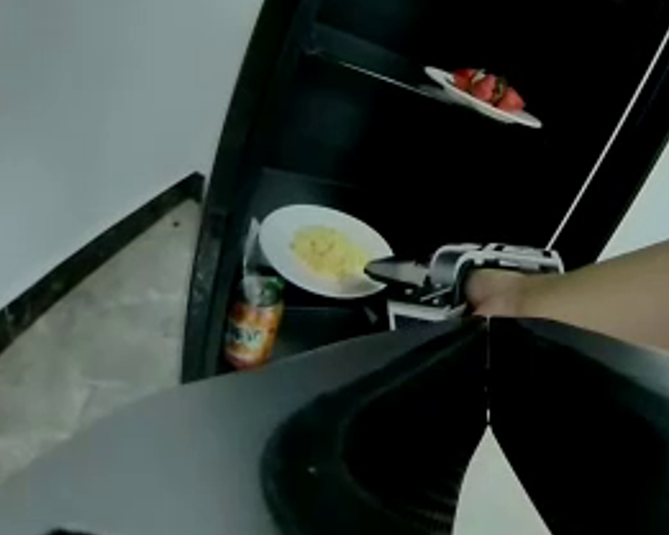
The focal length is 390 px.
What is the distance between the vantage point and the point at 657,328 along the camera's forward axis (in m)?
0.180

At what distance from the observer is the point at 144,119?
31.31 inches

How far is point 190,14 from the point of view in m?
0.698

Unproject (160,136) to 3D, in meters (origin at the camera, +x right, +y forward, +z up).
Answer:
(-0.408, 0.880, 0.266)

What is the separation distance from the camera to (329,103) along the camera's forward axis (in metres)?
0.532

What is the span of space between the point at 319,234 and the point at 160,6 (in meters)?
0.538

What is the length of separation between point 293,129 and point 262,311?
24.7 cm

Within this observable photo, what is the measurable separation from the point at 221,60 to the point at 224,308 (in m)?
0.751

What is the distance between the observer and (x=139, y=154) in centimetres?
85.4

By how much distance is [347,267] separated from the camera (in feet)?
1.464

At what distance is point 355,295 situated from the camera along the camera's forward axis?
1.366 feet

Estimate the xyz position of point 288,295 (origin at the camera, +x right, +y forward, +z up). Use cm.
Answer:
(-7.3, 67.0, -4.5)

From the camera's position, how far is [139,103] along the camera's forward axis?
0.753 metres

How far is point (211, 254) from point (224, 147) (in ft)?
0.317

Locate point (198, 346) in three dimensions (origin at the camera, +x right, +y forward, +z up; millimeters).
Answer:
(-133, 415, -80)

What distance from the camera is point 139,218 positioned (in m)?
0.971

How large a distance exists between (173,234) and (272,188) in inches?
22.74
